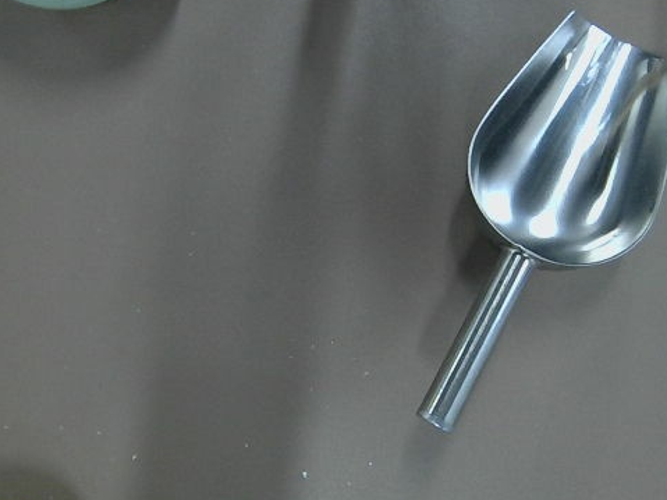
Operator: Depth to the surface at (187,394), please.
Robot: I'd estimate 361 millimeters.
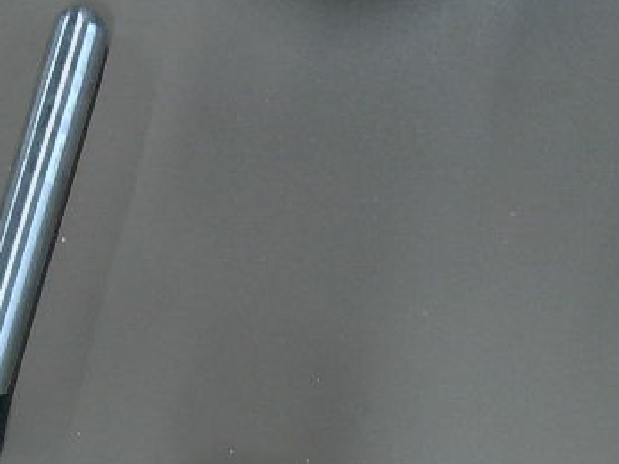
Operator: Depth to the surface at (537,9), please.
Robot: I'd estimate 359 millimeters.
